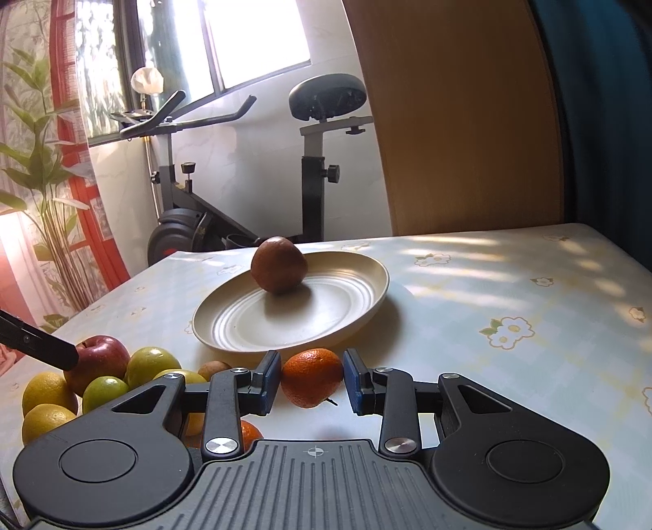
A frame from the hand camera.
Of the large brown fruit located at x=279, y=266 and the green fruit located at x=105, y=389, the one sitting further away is the large brown fruit.
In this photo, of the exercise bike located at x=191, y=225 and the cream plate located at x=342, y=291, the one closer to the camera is the cream plate.
